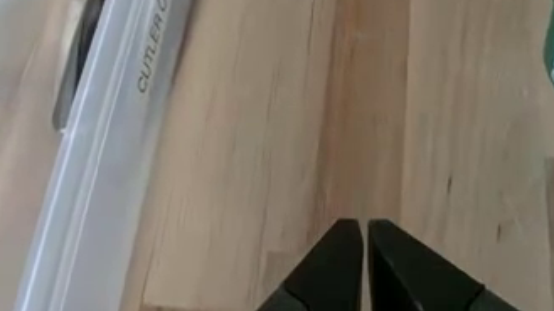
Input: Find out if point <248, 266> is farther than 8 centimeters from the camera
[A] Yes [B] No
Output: [A] Yes
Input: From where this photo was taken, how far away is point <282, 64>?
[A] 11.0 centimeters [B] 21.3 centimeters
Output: [B] 21.3 centimeters
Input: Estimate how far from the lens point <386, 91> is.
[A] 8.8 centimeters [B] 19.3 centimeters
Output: [B] 19.3 centimeters
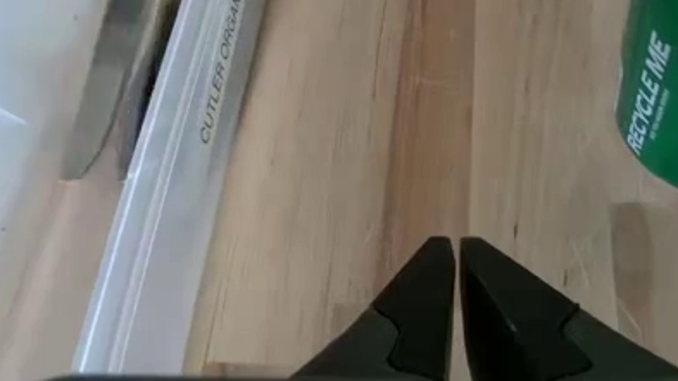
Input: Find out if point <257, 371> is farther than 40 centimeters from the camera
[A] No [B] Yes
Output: [A] No
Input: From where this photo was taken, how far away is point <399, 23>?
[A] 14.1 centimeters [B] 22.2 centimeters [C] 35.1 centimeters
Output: [B] 22.2 centimeters
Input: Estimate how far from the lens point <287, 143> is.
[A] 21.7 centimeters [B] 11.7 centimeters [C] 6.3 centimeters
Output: [A] 21.7 centimeters
